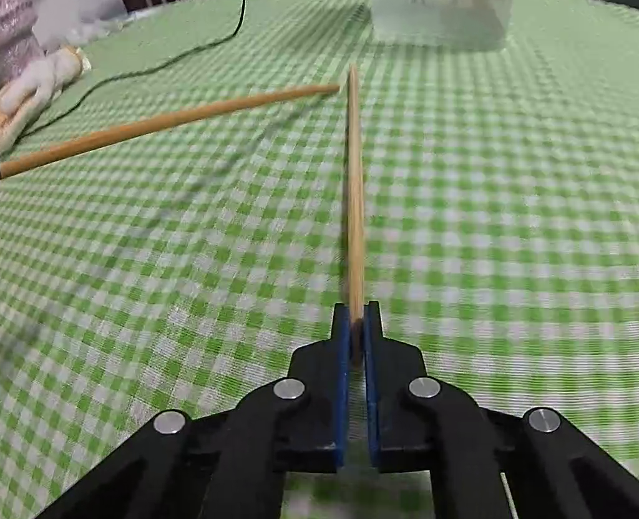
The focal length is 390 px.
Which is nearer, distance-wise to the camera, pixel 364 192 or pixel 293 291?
pixel 293 291

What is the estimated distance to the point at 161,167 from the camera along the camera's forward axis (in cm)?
22.3

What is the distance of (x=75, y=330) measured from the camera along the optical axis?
0.502 feet

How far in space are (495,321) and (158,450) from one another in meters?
0.117

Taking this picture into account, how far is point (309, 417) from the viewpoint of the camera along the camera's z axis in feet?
0.258

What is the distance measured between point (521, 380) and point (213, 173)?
184 mm

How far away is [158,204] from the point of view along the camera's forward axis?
200 mm

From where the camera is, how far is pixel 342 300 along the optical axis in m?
0.147

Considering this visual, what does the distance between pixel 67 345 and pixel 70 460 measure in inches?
2.17

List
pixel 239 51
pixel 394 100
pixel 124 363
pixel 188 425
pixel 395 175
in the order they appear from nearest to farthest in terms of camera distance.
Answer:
pixel 188 425 < pixel 124 363 < pixel 395 175 < pixel 394 100 < pixel 239 51

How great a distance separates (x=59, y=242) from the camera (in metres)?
0.195

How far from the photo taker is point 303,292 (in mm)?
152

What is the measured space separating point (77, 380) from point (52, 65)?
427 millimetres

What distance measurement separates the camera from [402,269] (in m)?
0.152

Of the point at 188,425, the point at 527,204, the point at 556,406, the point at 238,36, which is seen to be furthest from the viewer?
the point at 238,36

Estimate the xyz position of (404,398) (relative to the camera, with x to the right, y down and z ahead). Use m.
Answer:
(0.018, 0.032, 0.081)

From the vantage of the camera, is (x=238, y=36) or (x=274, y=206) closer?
(x=274, y=206)

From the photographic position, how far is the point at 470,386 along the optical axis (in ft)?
0.386

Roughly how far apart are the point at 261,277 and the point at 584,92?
26.5 centimetres

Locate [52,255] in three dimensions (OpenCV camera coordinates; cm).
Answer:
(-15.9, 0.3, 18.8)

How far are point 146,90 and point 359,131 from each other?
226 mm

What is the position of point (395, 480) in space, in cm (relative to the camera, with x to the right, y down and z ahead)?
(2.1, 6.9, 10.4)

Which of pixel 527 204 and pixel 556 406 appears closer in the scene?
pixel 556 406
